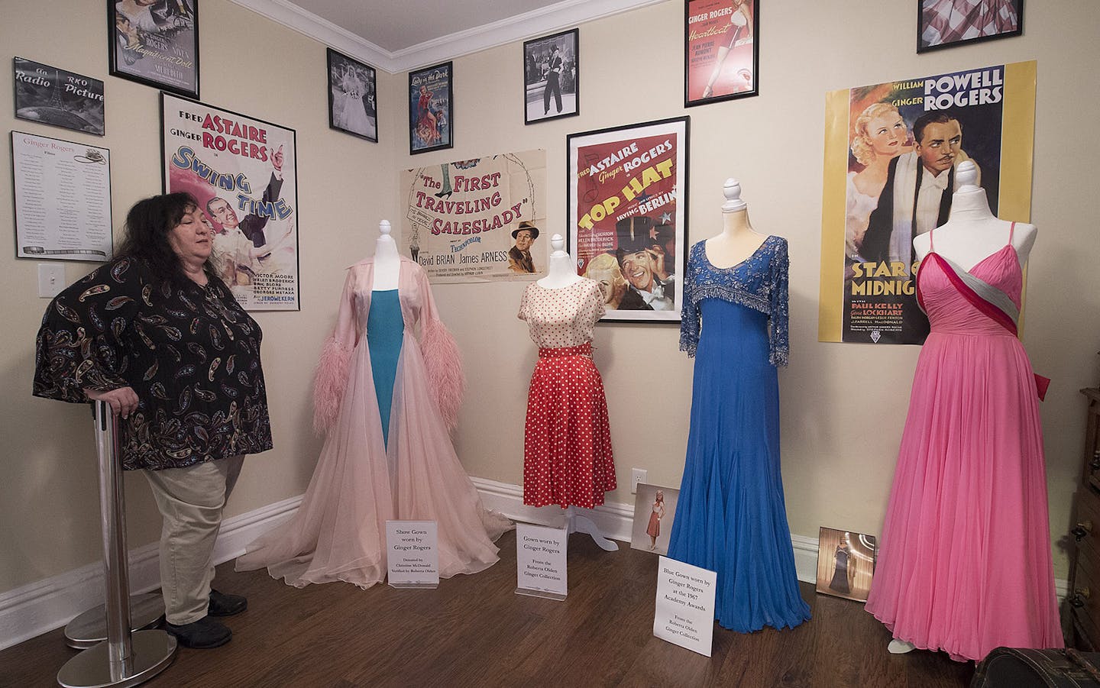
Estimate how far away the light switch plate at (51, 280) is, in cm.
213.1
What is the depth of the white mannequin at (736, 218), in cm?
218.2
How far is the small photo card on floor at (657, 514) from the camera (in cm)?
272.5
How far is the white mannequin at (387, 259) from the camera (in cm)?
273.4
